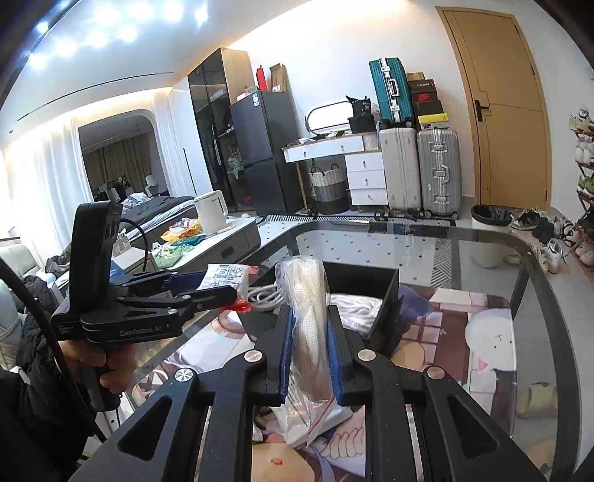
Prompt: Find any box. Give the pixel, then the depth in meters. Don't guess: give can't see it if it isn't shown.
Response: [386, 300], 0.22 meters

Prompt: If you stretched a string from the spot at pixel [388, 188] straight to the spot at pixel [454, 118], how long would it be in meters? Number only.
Response: 1.03

Prompt: Of the spot at pixel [415, 313] and the spot at pixel [217, 277], which sits deeper in the scene?
Response: spot at pixel [415, 313]

Prompt: Point to the kettle, then give the depth in meters. Don't guess: give can't see it if it isn't shown.
Response: [210, 213], 1.15 meters

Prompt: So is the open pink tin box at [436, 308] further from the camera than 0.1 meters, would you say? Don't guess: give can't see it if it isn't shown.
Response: can't see it

